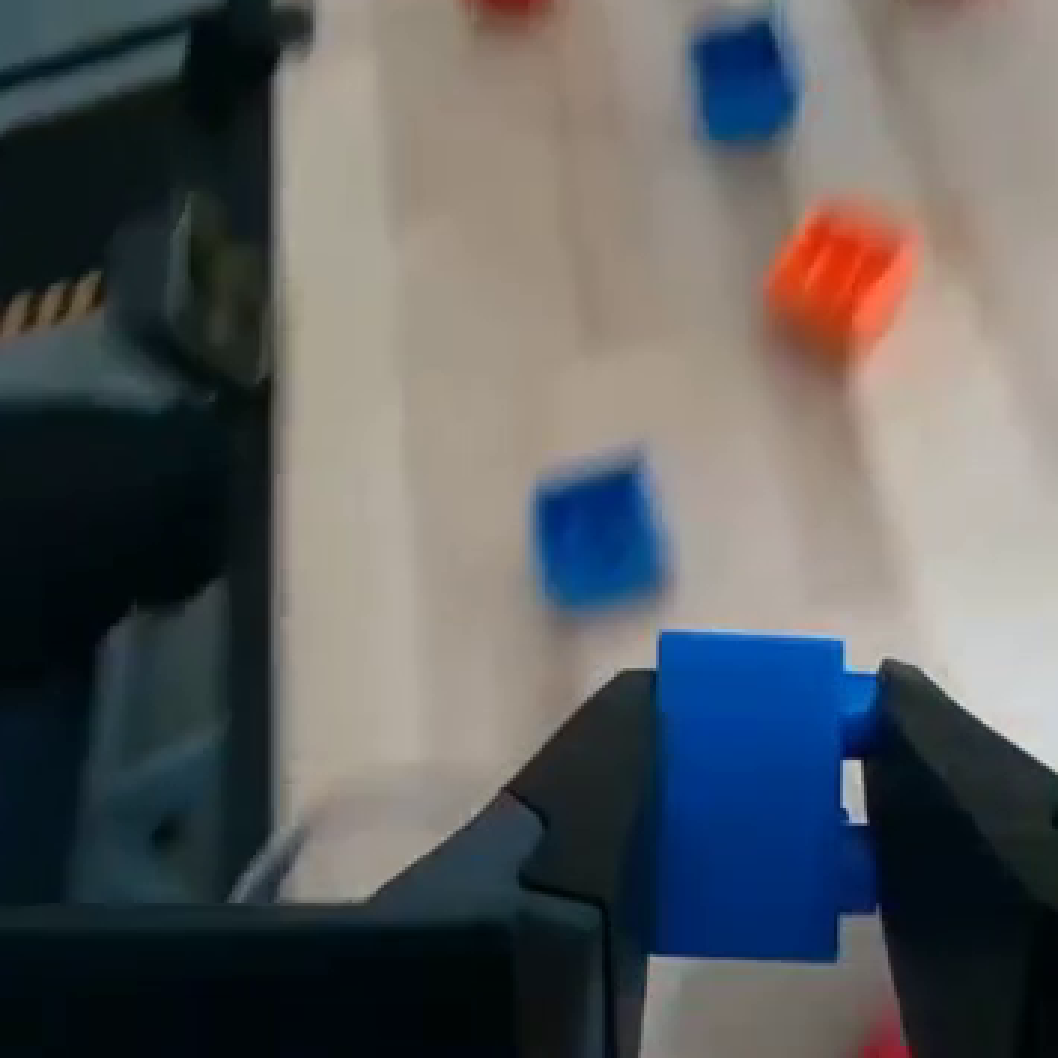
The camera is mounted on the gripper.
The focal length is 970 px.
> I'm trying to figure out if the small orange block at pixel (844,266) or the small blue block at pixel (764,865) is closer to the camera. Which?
The small blue block.
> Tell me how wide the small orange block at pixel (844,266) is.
36 millimeters.
